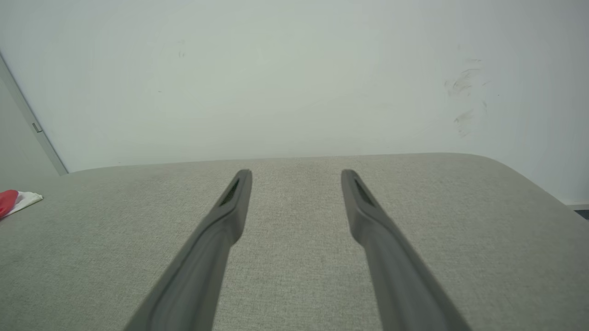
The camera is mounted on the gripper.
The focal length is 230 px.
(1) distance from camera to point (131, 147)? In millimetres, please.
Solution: 766 millimetres
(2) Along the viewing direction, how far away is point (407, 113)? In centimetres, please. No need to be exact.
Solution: 60 centimetres
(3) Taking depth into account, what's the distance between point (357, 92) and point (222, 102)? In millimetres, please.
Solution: 384 millimetres
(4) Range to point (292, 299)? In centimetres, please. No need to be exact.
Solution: 21 centimetres
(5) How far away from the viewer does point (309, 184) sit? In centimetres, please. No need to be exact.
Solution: 38 centimetres
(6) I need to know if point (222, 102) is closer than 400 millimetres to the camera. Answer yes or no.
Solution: No
